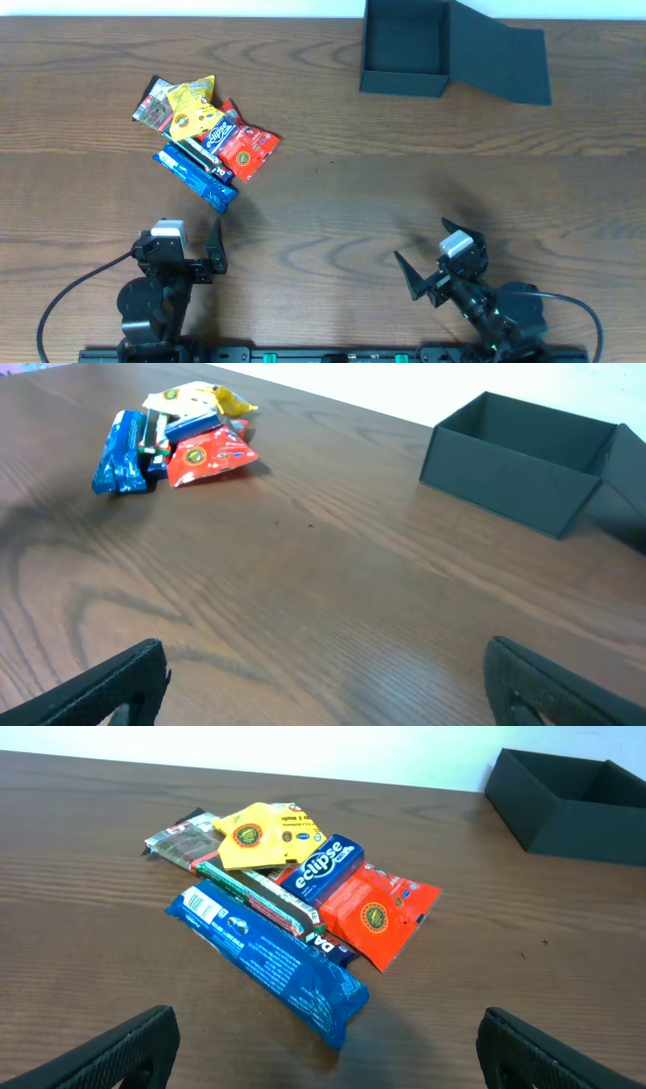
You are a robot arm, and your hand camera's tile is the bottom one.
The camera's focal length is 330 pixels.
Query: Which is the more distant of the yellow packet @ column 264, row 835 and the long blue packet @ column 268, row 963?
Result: The yellow packet is further.
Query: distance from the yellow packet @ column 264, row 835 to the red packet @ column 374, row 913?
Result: They're about 4.9 inches apart.
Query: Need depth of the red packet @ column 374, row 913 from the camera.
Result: It's about 11.6 inches away.
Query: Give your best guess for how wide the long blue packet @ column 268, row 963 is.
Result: 1.6 inches
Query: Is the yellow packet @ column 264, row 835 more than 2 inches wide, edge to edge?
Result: Yes.
